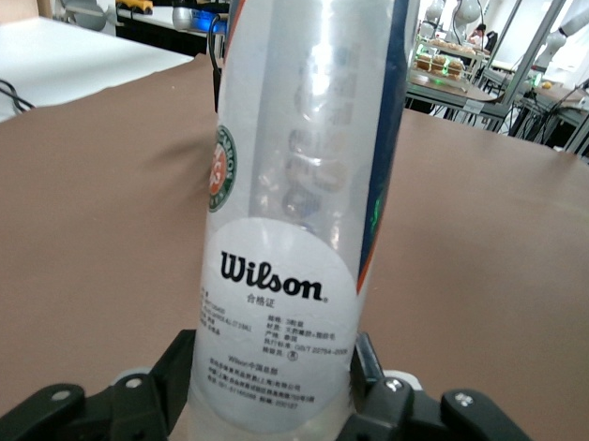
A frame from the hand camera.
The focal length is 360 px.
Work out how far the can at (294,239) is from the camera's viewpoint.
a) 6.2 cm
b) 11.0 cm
b
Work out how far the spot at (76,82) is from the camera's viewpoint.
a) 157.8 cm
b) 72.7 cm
b
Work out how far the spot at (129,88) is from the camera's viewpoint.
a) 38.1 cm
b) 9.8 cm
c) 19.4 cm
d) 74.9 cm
d
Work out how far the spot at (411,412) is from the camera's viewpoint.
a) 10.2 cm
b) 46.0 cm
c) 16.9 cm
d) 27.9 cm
a
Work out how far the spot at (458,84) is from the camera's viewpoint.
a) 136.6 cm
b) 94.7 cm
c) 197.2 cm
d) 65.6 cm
c
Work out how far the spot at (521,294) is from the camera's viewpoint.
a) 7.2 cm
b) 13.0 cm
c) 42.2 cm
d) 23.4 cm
c
